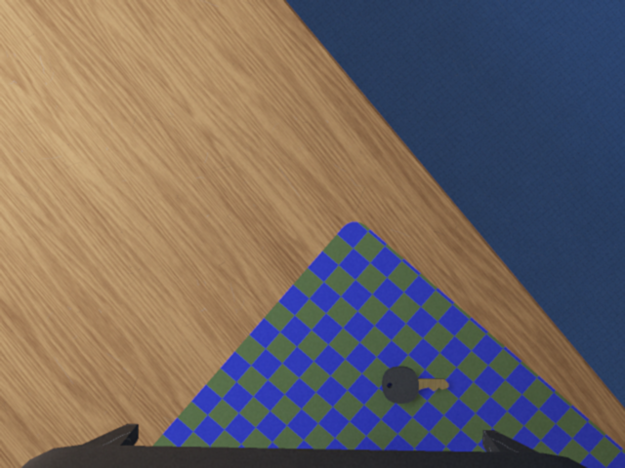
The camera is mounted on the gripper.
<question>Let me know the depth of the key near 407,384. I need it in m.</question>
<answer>Roughly 0.363 m.</answer>
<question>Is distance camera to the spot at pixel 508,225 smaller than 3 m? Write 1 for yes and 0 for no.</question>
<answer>1</answer>
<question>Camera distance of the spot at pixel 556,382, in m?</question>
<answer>Roughly 0.365 m.</answer>
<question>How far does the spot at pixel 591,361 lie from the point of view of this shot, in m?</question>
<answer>Roughly 1.276 m.</answer>
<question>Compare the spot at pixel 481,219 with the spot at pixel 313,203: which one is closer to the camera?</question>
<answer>The spot at pixel 313,203.</answer>
